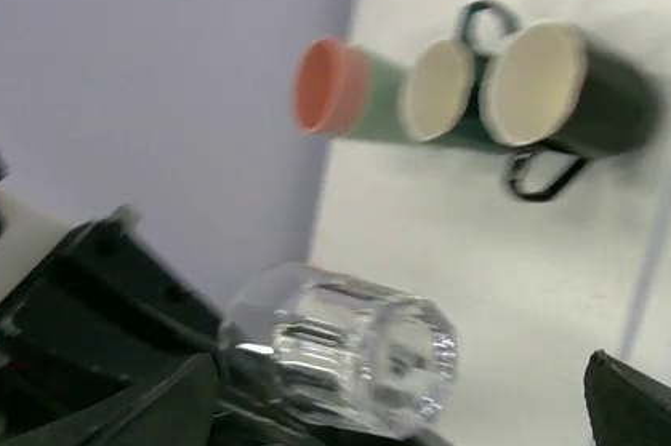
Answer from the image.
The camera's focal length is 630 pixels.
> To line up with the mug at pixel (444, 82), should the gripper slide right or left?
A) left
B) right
B)
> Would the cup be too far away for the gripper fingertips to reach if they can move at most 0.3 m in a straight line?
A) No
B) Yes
B)
